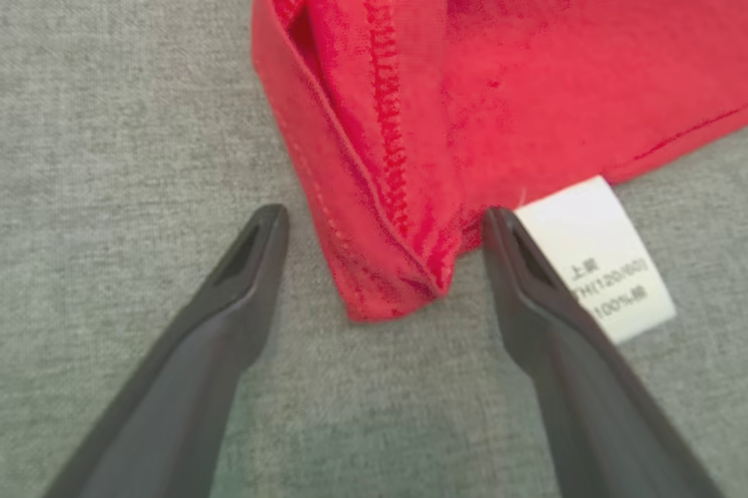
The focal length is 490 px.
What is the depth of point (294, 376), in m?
0.091
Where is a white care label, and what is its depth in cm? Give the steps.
Location: (599, 256)
Edge pixels: (558, 192), (640, 333)
Span in pixels = √((640 - 558)² + (333 - 192)²) = 163 px
Real span ≈ 3.2 cm
Depth = focal length × real span / span in pixels = 490 × 3.2 / 163 = 9.6 cm
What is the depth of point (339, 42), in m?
0.092
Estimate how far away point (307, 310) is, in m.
0.094
